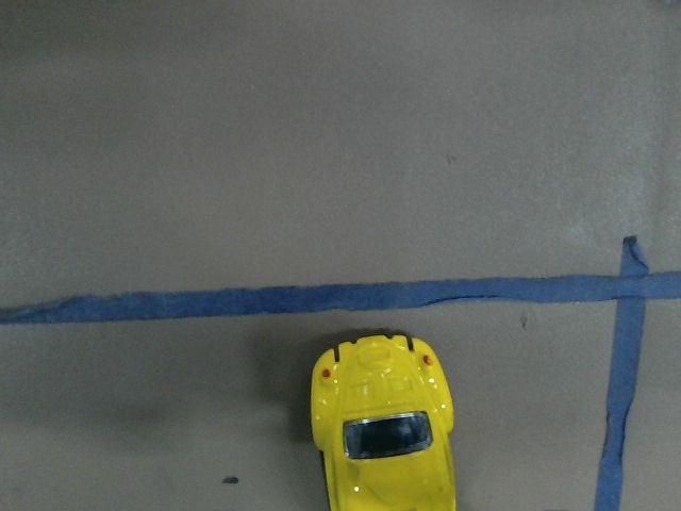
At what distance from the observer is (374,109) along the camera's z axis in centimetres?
15.4

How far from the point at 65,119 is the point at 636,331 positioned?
0.672ft

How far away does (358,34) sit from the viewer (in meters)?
0.149

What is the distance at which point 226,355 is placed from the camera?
17.4 centimetres

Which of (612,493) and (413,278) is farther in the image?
(612,493)

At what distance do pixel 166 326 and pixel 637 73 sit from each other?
175 millimetres

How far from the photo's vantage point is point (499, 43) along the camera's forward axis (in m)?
0.150

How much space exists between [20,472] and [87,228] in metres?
0.100

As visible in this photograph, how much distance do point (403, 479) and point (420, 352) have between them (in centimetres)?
3.8

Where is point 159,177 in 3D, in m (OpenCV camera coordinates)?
(-0.059, -0.025, 0.158)

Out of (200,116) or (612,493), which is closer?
(200,116)

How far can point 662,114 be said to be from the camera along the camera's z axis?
157 mm

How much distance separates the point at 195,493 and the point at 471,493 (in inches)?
4.20

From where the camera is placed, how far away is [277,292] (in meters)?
0.168

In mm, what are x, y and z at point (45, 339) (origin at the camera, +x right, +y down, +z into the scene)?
(-103, 30, 170)

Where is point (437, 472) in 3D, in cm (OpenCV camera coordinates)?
(2.8, 6.5, 14.5)

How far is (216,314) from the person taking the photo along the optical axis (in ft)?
0.557

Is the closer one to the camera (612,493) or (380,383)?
(380,383)

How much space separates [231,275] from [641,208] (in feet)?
0.457

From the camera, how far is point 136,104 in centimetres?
15.2

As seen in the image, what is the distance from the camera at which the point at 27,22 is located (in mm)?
145
